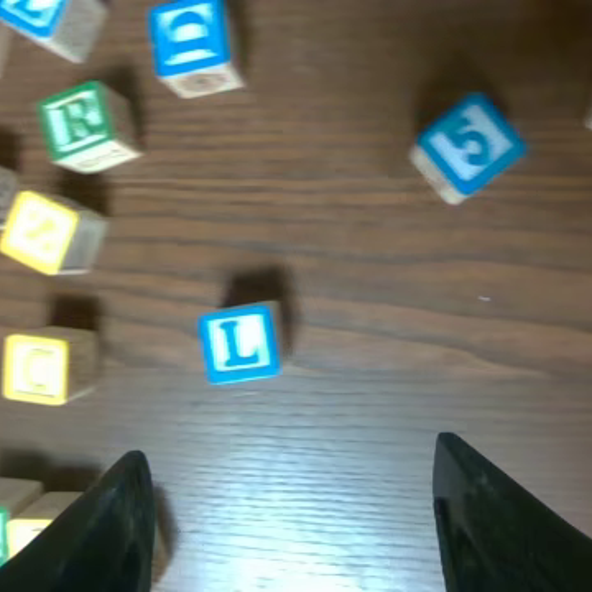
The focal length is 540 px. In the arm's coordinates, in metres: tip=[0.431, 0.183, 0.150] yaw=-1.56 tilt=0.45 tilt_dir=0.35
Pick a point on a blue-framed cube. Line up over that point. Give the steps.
Blue-framed cube: at (471, 147)
Spot straight below the gripper: (333, 367)
Error right in the picture ≈ 0.055 m
Error up in the picture ≈ 0.091 m
Picture right, in the arm's axes = (cos(yaw), sin(yaw)) = (cos(-1.56), sin(-1.56)) = (0.011, -1.000)
Picture up, in the arm's axes = (-sin(yaw), cos(yaw)) = (1.000, 0.011)
Move = error right · picture right + error up · picture up = 0.055 · (0.011, -1.000) + 0.091 · (1.000, 0.011) = (0.092, -0.054) m
Goal = tip + move = (0.431, 0.183) + (0.092, -0.054) = (0.523, 0.129) m
Distance to move = √(0.092² + (-0.054)²) = 0.107 m
Already lined up (within 0.02 m)? 0.107 ≥ 0.02, so no
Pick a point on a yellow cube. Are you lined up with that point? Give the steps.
Yellow cube: at (55, 232)
Spot straight below the gripper: (333, 367)
Error right in the picture ≈ -0.121 m
Error up in the picture ≈ 0.060 m
Picture right, in the arm's axes = (cos(yaw), sin(yaw)) = (cos(-1.56), sin(-1.56)) = (0.011, -1.000)
Picture up, in the arm's axes = (-sin(yaw), cos(yaw)) = (1.000, 0.011)
Move = error right · picture right + error up · picture up = -0.121 · (0.011, -1.000) + 0.060 · (1.000, 0.011) = (0.059, 0.122) m
Goal = tip + move = (0.431, 0.183) + (0.059, 0.122) = (0.490, 0.305) m
Distance to move = √(0.059² + 0.122²) = 0.136 m
Lined up (within 0.02 m)? 0.136 ≥ 0.02, so no
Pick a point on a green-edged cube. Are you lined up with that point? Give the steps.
Green-edged cube: at (87, 115)
Spot straight below the gripper: (333, 367)
Error right in the picture ≈ -0.105 m
Error up in the picture ≈ 0.111 m
Picture right, in the arm's axes = (cos(yaw), sin(yaw)) = (cos(-1.56), sin(-1.56)) = (0.011, -1.000)
Picture up, in the arm's axes = (-sin(yaw), cos(yaw)) = (1.000, 0.011)
Move = error right · picture right + error up · picture up = -0.105 · (0.011, -1.000) + 0.111 · (1.000, 0.011) = (0.110, 0.106) m
Goal = tip + move = (0.431, 0.183) + (0.110, 0.106) = (0.541, 0.289) m
Distance to move = √(0.110² + 0.106²) = 0.153 m
Lined up (within 0.02 m)? 0.153 ≥ 0.02, so no
